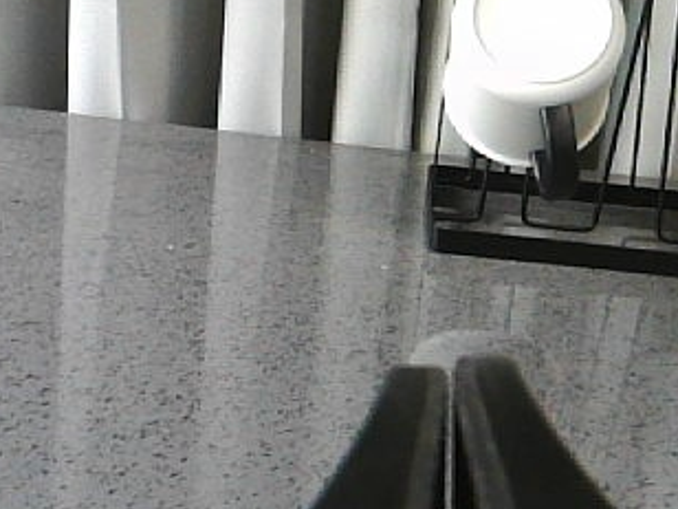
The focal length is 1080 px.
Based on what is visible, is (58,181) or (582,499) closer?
(582,499)

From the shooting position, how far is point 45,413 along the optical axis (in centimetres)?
40.5

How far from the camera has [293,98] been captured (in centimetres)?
78.0

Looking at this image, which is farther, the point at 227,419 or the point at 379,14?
the point at 379,14

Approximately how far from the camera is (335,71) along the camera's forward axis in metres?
0.788

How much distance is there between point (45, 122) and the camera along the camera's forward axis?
0.766 m

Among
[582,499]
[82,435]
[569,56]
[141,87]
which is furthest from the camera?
[141,87]

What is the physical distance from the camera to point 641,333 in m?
0.504

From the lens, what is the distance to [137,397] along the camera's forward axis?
0.419m

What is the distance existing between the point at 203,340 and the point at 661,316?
223 millimetres

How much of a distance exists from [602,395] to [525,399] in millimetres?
357

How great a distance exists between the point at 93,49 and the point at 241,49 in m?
0.103

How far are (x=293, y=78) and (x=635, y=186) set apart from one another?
255mm

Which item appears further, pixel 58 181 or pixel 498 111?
pixel 58 181

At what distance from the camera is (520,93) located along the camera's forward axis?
0.508 m

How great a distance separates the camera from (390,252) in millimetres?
582

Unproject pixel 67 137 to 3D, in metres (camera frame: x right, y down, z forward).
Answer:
(-0.177, -0.078, 0.737)

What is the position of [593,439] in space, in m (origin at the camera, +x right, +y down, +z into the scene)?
(0.097, 0.071, 0.411)

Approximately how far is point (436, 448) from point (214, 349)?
0.369 m

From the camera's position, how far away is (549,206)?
2.207ft

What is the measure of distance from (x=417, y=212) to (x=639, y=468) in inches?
11.13

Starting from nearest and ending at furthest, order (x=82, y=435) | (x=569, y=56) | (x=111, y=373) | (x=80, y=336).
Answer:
(x=82, y=435), (x=111, y=373), (x=80, y=336), (x=569, y=56)

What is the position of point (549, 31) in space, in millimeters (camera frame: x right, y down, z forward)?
(102, -108, 512)
